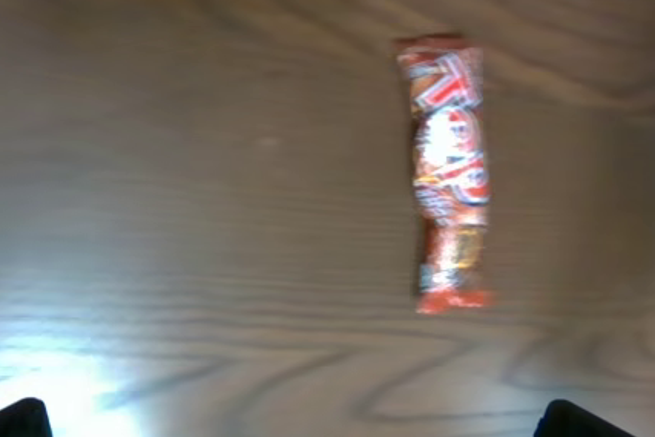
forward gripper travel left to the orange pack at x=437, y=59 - 24.4 centimetres
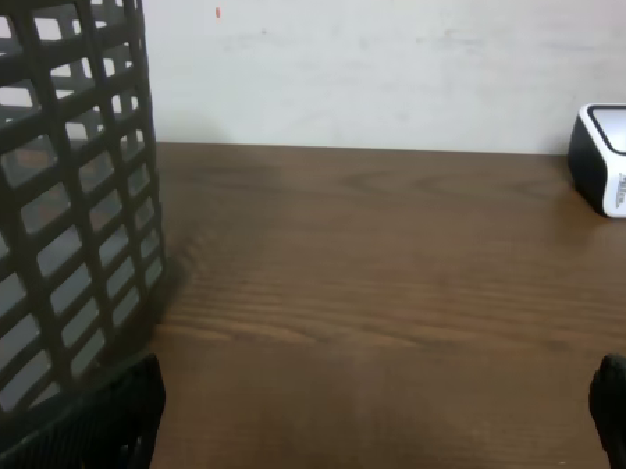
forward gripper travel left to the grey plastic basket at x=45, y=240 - 9.9 centimetres
